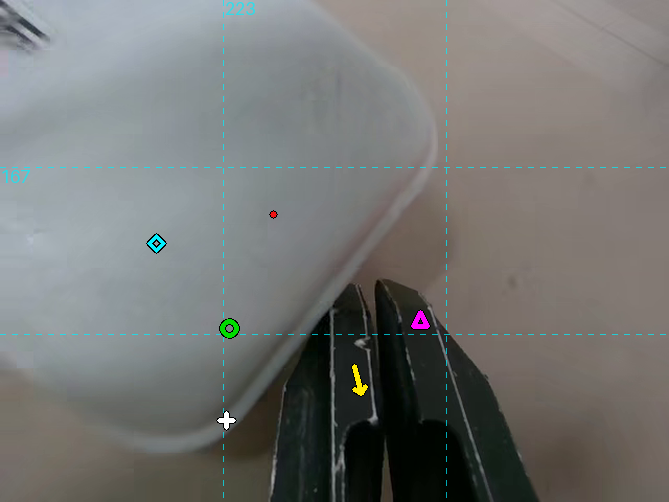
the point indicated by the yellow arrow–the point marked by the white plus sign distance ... 1.0 inches.
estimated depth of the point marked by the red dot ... 3.1 inches.
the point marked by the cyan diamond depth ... 3.0 inches.
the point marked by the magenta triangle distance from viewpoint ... 2.9 inches.
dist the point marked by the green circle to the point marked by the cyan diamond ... 0.9 inches.
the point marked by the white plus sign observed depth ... 2.7 inches.
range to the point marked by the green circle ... 2.8 inches.
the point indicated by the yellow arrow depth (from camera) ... 2.4 inches.
